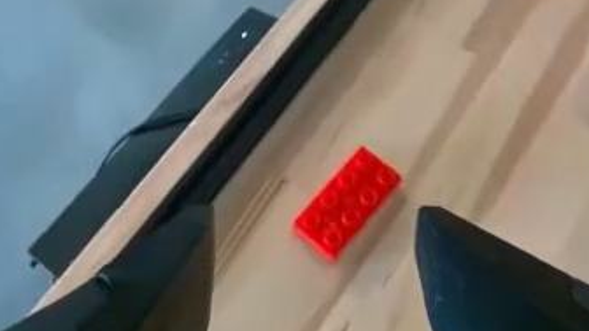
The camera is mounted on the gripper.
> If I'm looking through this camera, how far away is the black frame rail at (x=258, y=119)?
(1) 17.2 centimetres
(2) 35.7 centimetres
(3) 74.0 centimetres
2
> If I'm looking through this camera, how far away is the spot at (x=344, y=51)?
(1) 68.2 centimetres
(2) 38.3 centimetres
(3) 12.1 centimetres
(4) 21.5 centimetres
2
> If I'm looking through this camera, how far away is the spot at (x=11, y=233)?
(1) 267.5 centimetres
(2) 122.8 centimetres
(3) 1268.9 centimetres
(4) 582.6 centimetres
2
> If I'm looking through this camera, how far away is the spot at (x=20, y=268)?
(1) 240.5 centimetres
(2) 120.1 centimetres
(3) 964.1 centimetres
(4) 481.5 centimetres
2
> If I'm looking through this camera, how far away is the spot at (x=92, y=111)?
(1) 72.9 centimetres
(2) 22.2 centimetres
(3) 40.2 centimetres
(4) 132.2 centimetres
4
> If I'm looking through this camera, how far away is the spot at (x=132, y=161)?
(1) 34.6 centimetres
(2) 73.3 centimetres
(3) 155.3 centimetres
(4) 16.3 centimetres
2
